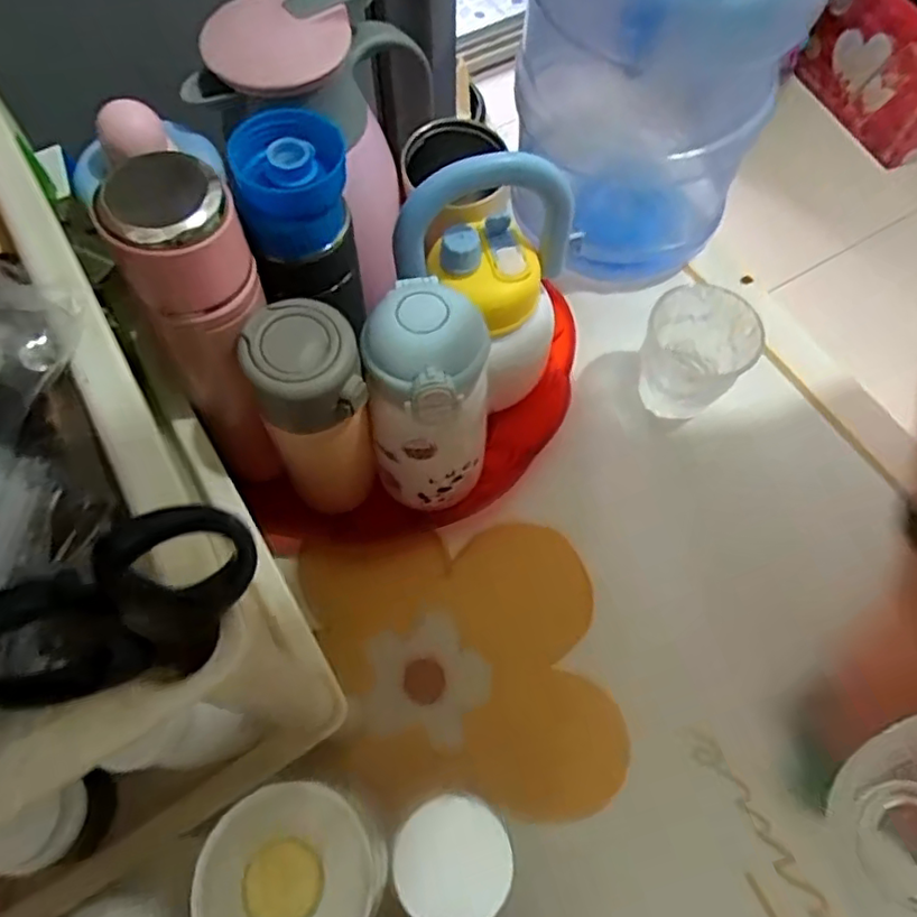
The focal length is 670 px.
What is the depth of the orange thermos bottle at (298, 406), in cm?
43.1
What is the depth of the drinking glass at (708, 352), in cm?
52.1
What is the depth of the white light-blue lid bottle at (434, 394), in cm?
44.4
